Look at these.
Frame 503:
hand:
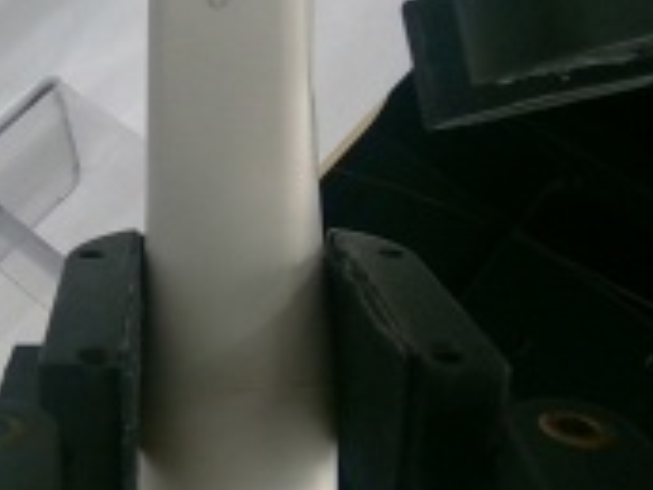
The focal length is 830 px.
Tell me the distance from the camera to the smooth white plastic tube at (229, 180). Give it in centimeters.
8.6 cm
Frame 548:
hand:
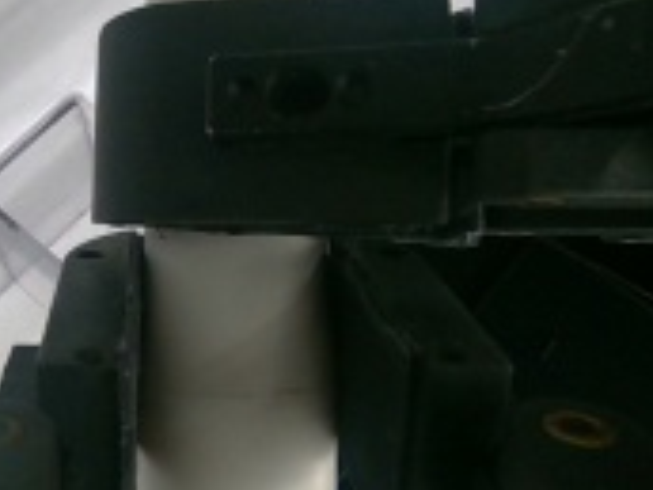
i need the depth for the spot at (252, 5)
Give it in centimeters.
6.8 cm
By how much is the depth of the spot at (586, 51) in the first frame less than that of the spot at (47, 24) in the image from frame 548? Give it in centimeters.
10.4 cm
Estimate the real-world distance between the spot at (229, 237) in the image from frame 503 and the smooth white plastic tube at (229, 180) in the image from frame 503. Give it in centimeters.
0.6 cm
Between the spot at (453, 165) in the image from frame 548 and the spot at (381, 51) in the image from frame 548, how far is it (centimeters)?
1.0 cm
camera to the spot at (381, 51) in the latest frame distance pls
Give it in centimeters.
6.3 cm
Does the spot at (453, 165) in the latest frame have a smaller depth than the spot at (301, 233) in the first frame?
Yes
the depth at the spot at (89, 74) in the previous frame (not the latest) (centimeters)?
24.2 cm
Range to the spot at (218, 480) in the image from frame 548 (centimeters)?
8.8 cm
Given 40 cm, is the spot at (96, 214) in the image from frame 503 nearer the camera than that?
Yes
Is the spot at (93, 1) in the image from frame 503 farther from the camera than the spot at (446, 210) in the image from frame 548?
Yes
